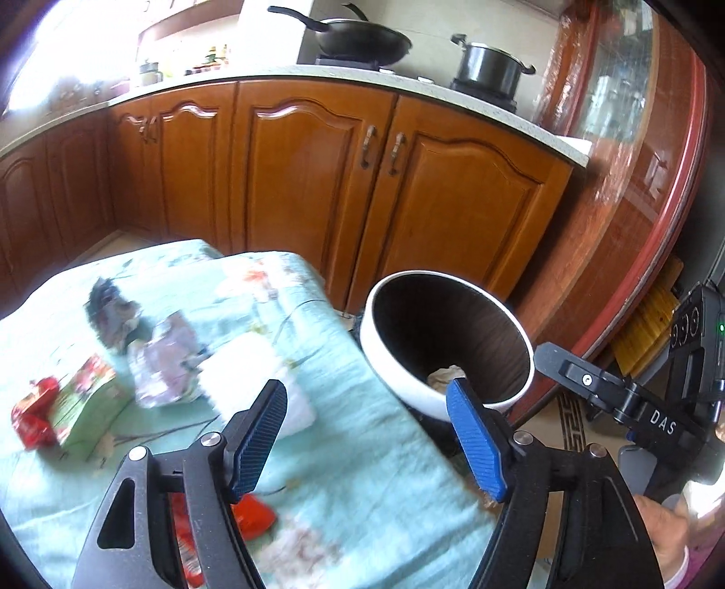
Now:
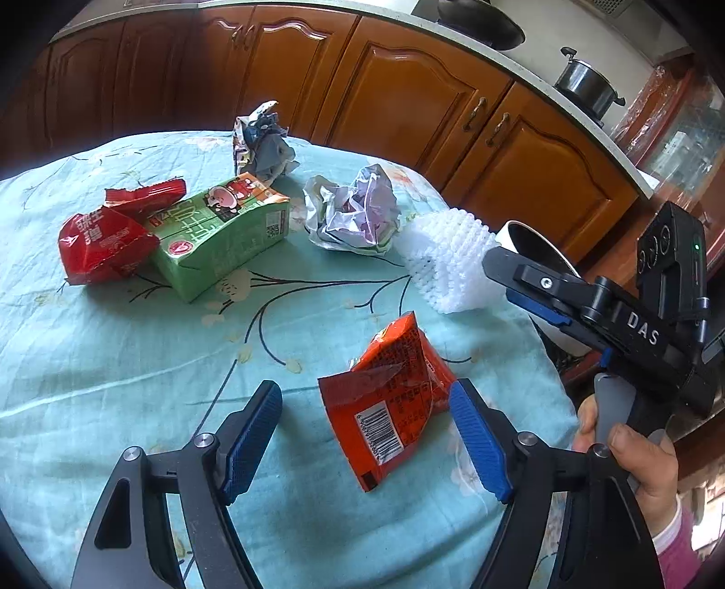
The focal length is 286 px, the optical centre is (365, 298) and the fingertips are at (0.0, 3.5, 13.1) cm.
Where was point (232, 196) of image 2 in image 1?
[87, 377]
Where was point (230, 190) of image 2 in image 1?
[86, 372]
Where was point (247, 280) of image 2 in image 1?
[111, 441]
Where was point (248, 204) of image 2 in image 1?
[96, 383]
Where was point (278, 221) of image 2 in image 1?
[117, 391]
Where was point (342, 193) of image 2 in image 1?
[150, 354]
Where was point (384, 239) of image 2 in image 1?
[188, 389]
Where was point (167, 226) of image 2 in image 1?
[56, 414]
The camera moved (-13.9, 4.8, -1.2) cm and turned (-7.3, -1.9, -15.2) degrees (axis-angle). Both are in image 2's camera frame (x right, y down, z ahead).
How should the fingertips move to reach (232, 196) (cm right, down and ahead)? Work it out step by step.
Match in image 1: (87, 377)
Lens distortion: too large to triangulate
Estimated depth ≈ 14.8 cm
Right of the camera ≈ -7.9 cm
Down from the camera ≈ -6.0 cm
Offset = (right, down, depth) - fingertips = (-7.9, -6.0, 14.8) - (0.0, 3.5, 13.1) = (-7.9, -9.5, 1.7) cm
Is that point where the fingertips would close? no
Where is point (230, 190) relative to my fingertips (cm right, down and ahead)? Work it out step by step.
Match in image 1: (86, 372)
Lens distortion: too large to triangulate
Estimated depth ≈ 15.0 cm
Right of the camera ≈ -8.1 cm
Down from the camera ≈ -6.5 cm
Offset = (right, down, depth) - fingertips = (-8.1, -6.5, 15.0) - (0.0, 3.5, 13.1) = (-8.1, -10.0, 1.9) cm
Is that point where the fingertips would close? no
